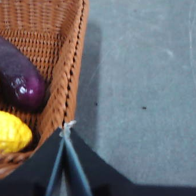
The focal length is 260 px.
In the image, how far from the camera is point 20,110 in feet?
0.854

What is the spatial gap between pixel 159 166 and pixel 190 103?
9.5 centimetres

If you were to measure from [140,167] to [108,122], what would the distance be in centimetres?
5.5

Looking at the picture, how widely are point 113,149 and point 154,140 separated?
0.139ft

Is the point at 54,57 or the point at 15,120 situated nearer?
the point at 15,120

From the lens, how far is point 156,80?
333 mm

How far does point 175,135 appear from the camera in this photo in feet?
0.901

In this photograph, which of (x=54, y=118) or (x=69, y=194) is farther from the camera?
(x=54, y=118)

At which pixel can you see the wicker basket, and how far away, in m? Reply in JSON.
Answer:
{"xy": [77, 42], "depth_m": 0.269}

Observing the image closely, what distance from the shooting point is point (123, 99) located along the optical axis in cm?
30.4

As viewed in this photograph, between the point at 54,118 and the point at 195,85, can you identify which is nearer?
the point at 54,118

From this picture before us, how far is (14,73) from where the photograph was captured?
0.798ft

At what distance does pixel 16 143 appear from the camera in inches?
8.02

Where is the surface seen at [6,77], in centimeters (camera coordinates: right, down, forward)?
(-8.8, -2.0, 24.3)

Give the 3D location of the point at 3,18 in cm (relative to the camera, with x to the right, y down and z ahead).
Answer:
(-13.9, -11.8, 36.8)

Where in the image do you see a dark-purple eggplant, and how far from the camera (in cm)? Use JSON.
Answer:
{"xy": [12, 73], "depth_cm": 24.3}

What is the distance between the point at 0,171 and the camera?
0.157 m

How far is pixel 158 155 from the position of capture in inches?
10.08

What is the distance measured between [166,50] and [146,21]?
3.33 inches
